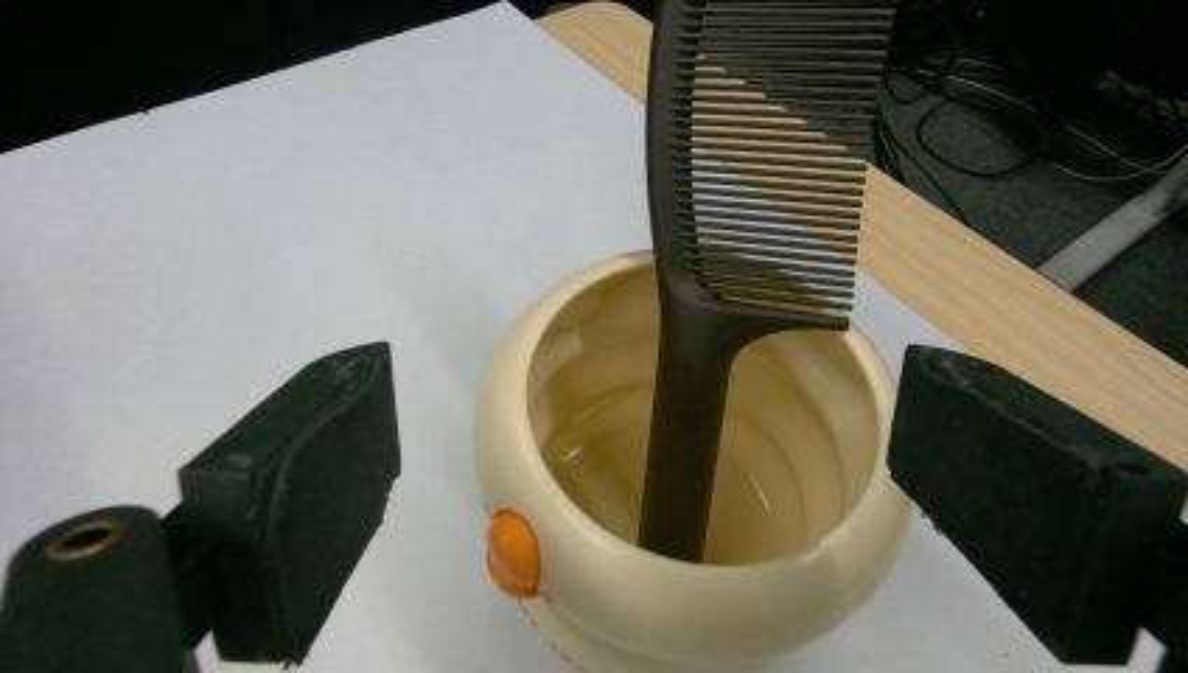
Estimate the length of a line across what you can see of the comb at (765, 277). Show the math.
True span ≈ 3.5 cm
Edge pixels: (655, 261), (849, 289)
Span in pixels = √((849 − 655)² + (289 − 261)²) = 196 px
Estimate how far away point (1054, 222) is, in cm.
127.9
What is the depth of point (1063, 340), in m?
0.292
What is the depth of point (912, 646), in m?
0.192
